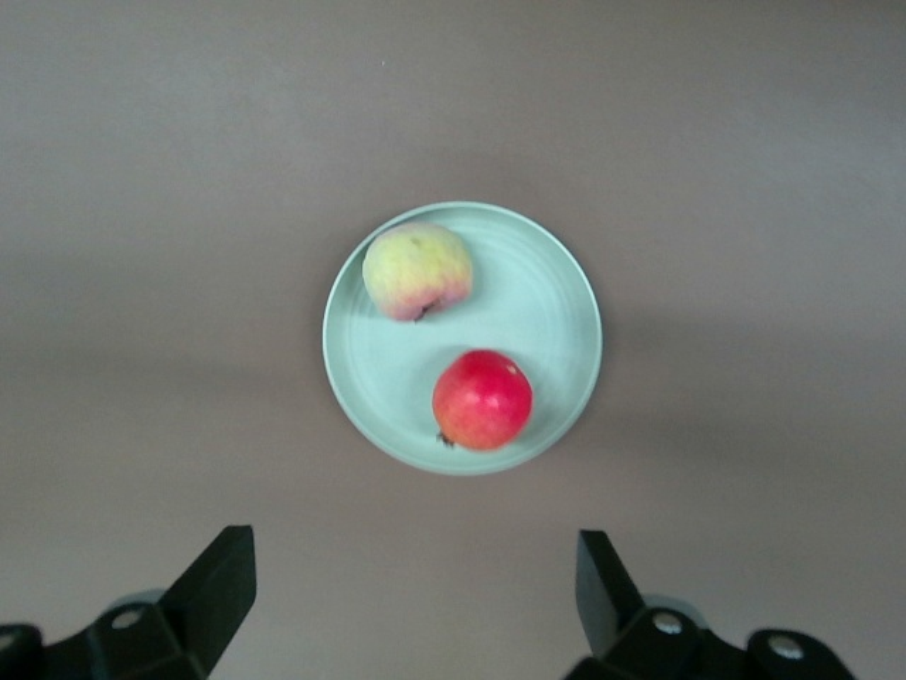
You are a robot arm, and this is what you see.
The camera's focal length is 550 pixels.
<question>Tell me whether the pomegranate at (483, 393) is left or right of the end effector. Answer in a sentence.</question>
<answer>Relative to the end effector, the pomegranate at (483, 393) falls on the right.</answer>
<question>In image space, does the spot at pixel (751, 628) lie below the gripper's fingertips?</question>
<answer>Yes.</answer>
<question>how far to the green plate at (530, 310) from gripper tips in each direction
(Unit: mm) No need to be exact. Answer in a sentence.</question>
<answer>Measured from the fingertips in the gripper frame, the green plate at (530, 310) lies 75mm to the right, 51mm up and 299mm forward.</answer>
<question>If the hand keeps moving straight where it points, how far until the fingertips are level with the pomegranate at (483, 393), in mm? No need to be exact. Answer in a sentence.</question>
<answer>The forward distance from the fingertips along the gripper's pointing direction to the pomegranate at (483, 393) is 238mm.</answer>
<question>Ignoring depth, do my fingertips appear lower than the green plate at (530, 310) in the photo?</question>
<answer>Yes.</answer>
